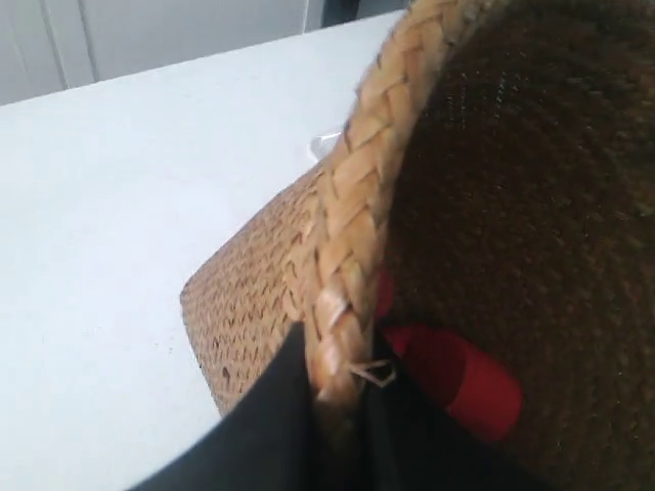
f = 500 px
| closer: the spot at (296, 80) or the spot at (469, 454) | The spot at (469, 454). |
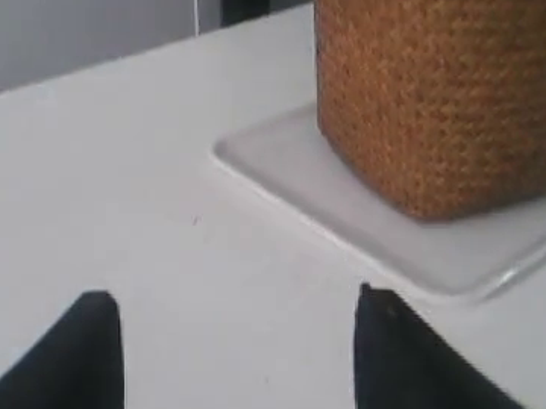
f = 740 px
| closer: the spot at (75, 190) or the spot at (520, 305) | The spot at (520, 305). |
